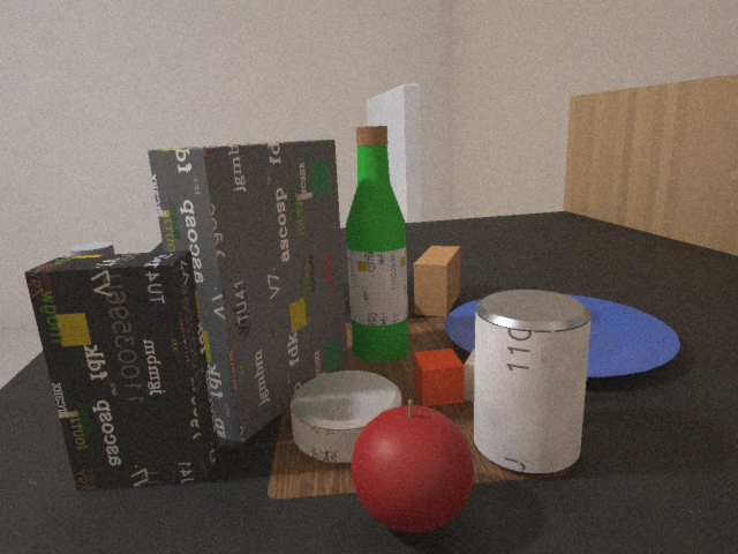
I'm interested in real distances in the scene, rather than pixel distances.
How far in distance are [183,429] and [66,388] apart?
78 mm

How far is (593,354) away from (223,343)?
14.02 inches

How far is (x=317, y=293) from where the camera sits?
45.9cm

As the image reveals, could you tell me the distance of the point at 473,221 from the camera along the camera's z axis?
50.01 inches

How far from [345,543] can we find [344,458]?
0.223ft

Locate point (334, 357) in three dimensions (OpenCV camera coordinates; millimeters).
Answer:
(-33, 78, 495)

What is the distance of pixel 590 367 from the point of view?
1.512ft

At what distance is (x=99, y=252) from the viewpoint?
1.230 ft

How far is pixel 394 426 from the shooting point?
287 mm

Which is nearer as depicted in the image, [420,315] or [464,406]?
[464,406]

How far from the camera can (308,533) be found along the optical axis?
300mm

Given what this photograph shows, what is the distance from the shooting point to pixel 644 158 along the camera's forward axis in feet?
3.427

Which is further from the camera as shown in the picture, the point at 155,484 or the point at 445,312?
the point at 445,312

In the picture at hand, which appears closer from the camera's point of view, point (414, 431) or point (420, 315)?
point (414, 431)

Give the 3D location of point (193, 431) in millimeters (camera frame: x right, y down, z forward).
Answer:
(-117, 103, 337)

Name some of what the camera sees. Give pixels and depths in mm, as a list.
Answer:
- cube (438, 377): 422 mm
- can (338, 412): 361 mm
- box (437, 281): 620 mm

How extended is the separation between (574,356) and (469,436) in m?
0.113

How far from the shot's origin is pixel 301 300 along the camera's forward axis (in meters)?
0.438
